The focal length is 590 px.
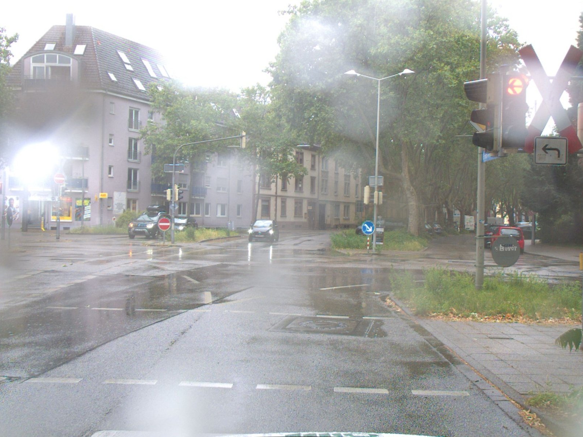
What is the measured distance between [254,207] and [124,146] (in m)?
21.8

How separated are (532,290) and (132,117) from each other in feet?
171

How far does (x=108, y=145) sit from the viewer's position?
176 ft

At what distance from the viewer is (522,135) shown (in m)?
6.88

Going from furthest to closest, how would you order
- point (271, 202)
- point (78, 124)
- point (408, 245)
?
point (271, 202)
point (78, 124)
point (408, 245)

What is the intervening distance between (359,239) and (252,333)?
25422 millimetres

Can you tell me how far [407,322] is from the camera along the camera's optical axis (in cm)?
855

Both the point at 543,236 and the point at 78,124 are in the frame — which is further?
the point at 78,124

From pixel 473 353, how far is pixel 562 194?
3761 cm

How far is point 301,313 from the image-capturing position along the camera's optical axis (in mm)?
9358

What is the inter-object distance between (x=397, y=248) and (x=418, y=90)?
10.7 meters

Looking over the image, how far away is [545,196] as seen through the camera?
134 feet

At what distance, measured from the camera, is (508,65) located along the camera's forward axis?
7002 mm

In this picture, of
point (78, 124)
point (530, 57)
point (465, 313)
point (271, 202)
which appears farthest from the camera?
point (271, 202)

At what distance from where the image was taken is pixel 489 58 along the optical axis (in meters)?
7.09

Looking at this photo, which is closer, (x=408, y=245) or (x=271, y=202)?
(x=408, y=245)

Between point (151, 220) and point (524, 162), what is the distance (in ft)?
81.0

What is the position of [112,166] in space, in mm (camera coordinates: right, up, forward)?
(-16443, 4538, 54193)

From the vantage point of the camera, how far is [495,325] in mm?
8487

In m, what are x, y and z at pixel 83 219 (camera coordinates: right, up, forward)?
(-18.61, -0.09, 52.93)

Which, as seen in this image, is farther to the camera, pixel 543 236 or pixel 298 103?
pixel 543 236

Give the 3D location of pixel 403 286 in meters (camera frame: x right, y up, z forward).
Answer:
(2.15, -1.24, 11.22)

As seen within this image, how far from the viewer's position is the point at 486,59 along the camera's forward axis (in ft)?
23.1
